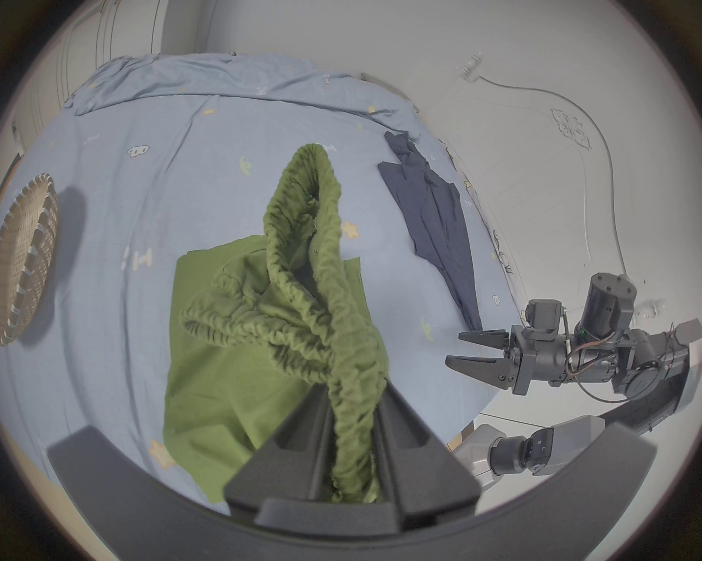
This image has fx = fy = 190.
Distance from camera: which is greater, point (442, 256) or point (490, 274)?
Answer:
Point (490, 274)
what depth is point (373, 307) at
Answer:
Roughly 0.300 m
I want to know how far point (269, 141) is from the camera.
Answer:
Roughly 0.324 m
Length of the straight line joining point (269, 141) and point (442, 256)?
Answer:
Roughly 0.460 m
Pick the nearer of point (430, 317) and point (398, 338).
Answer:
Point (398, 338)
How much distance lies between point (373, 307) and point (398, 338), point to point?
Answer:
Roughly 0.068 m
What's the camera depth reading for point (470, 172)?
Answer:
Roughly 0.750 m
